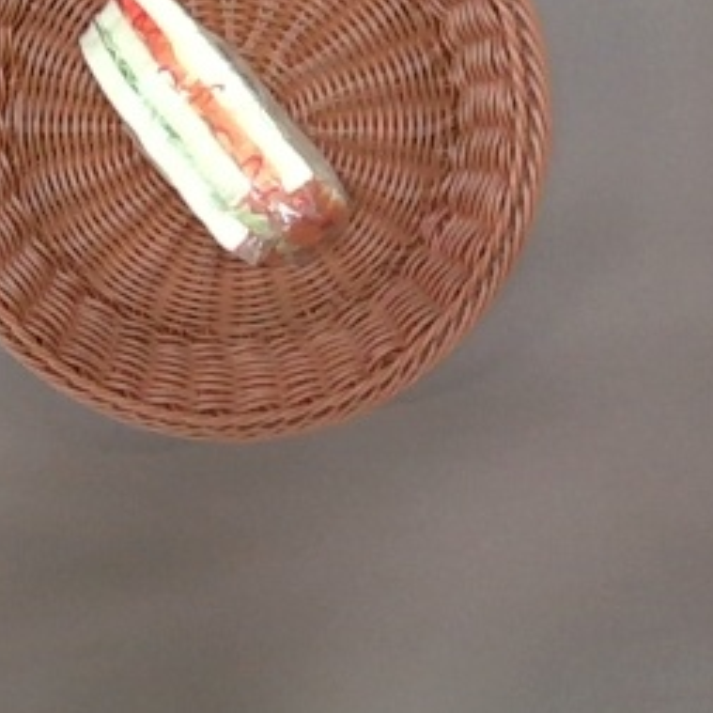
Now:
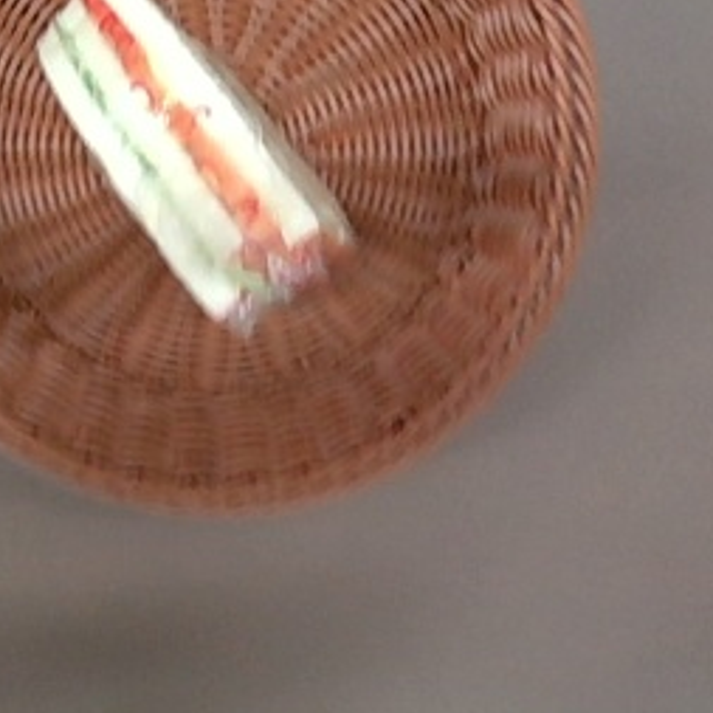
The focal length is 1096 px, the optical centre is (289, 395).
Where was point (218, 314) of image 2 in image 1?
[230, 251]
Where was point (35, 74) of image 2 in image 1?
[77, 66]
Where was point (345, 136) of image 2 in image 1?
[338, 116]
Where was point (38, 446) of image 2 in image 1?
[79, 382]
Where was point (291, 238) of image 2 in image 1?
[291, 186]
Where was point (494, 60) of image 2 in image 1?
[463, 49]
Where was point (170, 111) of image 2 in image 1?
[191, 88]
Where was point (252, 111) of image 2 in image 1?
[258, 89]
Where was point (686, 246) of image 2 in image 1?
[637, 210]
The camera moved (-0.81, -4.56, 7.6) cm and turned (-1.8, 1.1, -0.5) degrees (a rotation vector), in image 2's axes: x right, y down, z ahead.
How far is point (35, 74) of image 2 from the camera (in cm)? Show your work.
Match in image 1: (77, 66)
Lens distortion: small
Corrected for the turn = (77, 66) rotated by (1.8, -1.1, 0.5) degrees = (56, 25)
Shift in y = 25 - 74 = -49 px
Pixels from centre = 25 - 395 = -370 px
Depth = (focal length · move down - pixels from centre · move ahead) / shift = (1096 · (-4.56) - (-370) · 7.6) / (-49) = (-4997.76 - (-2812)) / (-49) = -2185.76 / (-49) = 44.6 cm
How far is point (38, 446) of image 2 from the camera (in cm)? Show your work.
Match in image 1: (79, 382)
Lens distortion: small
Corrected for the turn = (79, 382) rotated by (1.8, -1.1, 0.5) degrees = (57, 345)
Shift in y = 345 - 446 = -101 px
Pixels from centre = 345 - 395 = -50 px
Depth = (focal length · move down - pixels from centre · move ahead) / shift = (1096 · (-4.56) - (-50) · 7.6) / (-101) = (-4997.76 - (-380)) / (-101) = -4617.76 / (-101) = 45.7 cm
